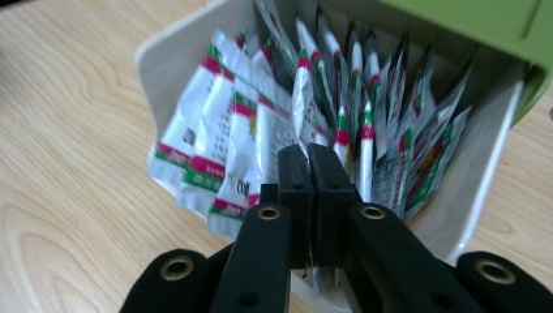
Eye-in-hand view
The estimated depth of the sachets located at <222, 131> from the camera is 141 mm.
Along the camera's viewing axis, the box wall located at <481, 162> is 96 mm out.
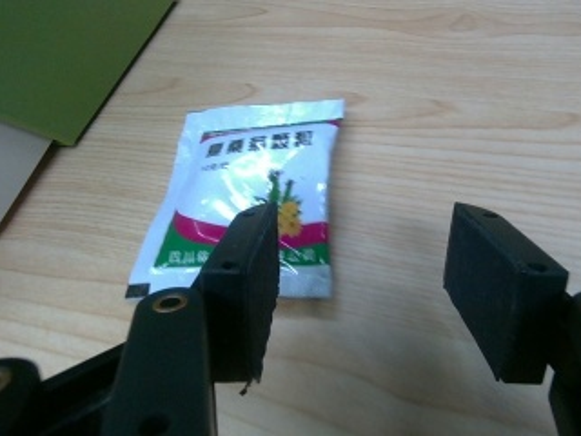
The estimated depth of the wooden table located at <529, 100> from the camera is 150 mm.
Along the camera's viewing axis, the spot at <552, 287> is 63 mm out.
